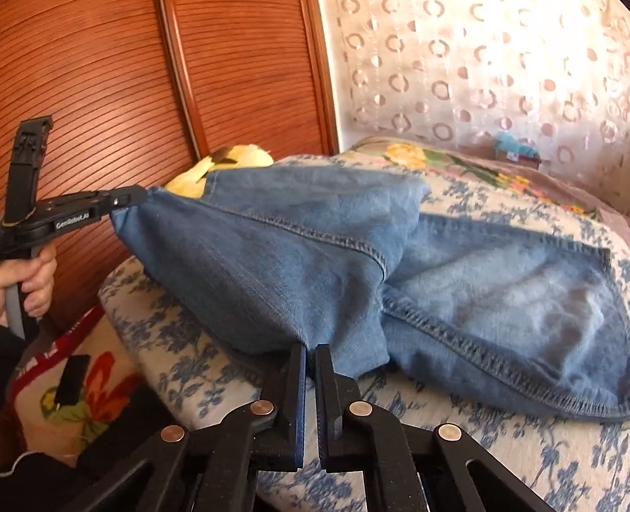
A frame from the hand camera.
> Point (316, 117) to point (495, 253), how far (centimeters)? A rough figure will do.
About 126 cm.
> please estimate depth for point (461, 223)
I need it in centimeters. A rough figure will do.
30 cm or so.
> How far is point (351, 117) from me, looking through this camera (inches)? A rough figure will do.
Its depth is about 86 in.
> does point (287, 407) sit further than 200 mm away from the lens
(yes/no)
No
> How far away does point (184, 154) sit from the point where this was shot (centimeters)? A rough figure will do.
Roughly 85 cm from the viewpoint.
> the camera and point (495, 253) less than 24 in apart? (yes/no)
Yes
